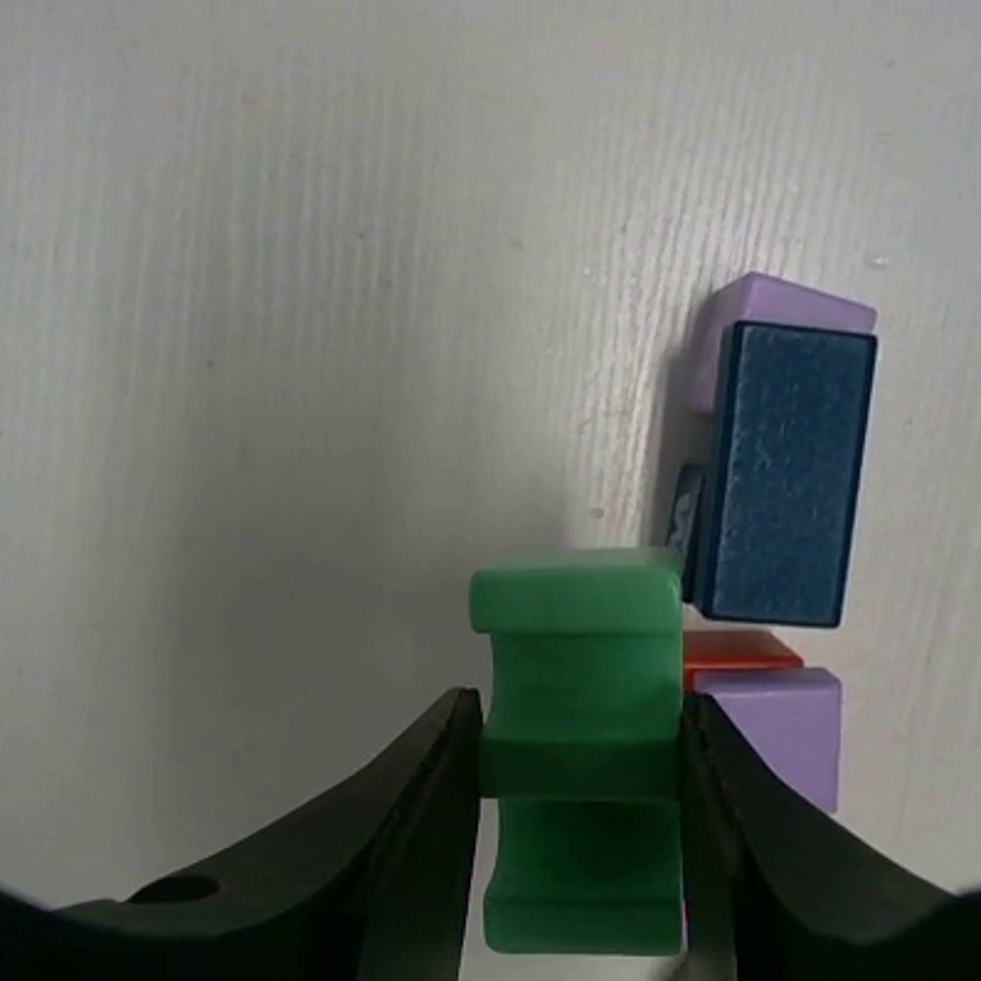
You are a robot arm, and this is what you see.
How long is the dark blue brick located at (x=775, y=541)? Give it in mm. 58
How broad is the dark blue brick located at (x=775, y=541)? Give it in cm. 3.0
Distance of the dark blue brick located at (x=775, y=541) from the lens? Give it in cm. 19.4
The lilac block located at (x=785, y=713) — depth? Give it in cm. 20.2
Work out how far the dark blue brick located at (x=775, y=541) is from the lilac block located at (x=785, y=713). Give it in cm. 3.6
